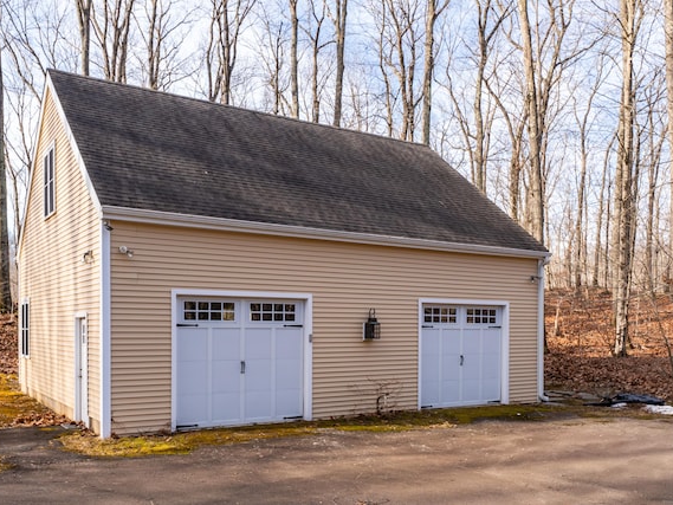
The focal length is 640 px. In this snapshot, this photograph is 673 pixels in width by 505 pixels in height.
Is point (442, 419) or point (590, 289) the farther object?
point (590, 289)

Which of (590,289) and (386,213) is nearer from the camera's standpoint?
(386,213)

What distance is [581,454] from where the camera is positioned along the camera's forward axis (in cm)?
867

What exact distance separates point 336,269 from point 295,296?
38.1 inches

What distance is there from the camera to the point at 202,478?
7.06 m

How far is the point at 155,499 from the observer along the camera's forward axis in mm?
6240

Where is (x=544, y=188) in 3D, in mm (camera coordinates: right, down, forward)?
(11254, -3455, 35077)

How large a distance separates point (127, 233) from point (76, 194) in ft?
6.00

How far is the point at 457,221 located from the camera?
44.2 feet

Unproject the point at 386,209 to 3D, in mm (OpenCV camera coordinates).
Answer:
(967, -830, 12581)

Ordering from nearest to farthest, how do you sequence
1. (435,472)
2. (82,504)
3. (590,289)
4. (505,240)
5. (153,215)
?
(82,504), (435,472), (153,215), (505,240), (590,289)

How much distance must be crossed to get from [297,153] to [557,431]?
7.14m

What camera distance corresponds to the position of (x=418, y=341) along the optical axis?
12.2m

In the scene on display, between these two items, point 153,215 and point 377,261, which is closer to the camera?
point 153,215

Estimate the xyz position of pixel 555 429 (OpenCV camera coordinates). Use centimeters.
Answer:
(356, 289, 1057)

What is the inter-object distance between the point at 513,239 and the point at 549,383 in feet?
16.8

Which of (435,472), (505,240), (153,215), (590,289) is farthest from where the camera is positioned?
(590,289)

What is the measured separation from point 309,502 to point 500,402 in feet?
26.4

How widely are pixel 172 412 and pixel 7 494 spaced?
3.24m

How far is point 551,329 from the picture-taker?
27461 mm

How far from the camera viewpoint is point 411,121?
2587 cm

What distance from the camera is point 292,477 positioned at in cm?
722

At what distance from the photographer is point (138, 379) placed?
9.19 m
